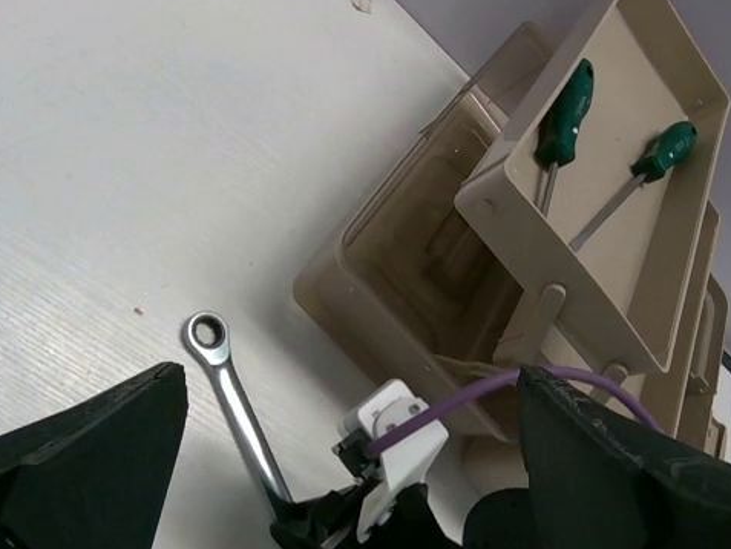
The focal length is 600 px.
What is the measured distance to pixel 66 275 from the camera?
403 mm

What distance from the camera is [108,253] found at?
0.424 metres

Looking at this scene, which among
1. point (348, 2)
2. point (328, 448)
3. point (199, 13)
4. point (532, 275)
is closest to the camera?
point (532, 275)

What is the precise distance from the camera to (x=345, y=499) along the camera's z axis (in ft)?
1.104

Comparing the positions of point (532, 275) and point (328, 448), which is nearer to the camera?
point (532, 275)

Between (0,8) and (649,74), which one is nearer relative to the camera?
(0,8)

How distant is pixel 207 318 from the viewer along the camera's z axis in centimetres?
45.2

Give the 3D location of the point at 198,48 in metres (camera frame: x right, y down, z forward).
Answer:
(-0.143, -0.192, 0.525)

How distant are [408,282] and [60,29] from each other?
1.158ft

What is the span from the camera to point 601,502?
91mm

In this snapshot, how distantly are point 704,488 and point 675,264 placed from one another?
42.0cm

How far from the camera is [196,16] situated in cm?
53.4

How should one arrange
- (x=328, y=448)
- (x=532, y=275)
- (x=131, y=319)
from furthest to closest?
(x=328, y=448)
(x=131, y=319)
(x=532, y=275)

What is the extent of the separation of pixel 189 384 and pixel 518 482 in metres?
0.277

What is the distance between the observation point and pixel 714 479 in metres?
0.075

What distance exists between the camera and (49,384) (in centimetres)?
37.6

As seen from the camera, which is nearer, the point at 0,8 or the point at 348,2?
the point at 0,8

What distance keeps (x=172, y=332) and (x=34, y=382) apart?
3.75 inches

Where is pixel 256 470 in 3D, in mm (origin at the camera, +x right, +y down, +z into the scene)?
(-81, 145, 438)

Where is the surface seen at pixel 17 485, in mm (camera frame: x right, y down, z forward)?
(-47, 28, 79)

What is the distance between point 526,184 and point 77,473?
0.361m

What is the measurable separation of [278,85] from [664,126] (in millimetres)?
367

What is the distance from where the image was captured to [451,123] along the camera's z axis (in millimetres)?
701
